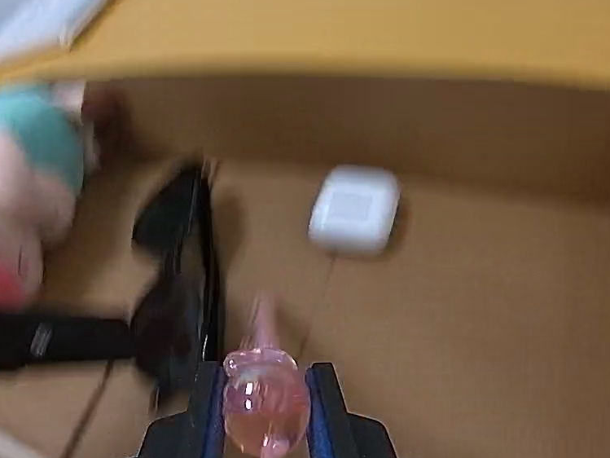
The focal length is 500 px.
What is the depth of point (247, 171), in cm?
31.9
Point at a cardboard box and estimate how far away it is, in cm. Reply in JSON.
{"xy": [535, 336], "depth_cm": 20.6}
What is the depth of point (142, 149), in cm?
33.8
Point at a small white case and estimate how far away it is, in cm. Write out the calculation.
Location: (354, 211)
Endpoints: (316, 202), (394, 217)
Span in the image = √((394 - 316)² + (217 - 202)²) = 79 px
True span ≈ 4.1 cm
Depth = focal length × true span / span in the image = 500 × 4.1 / 79 = 25.9 cm
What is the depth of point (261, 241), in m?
0.28
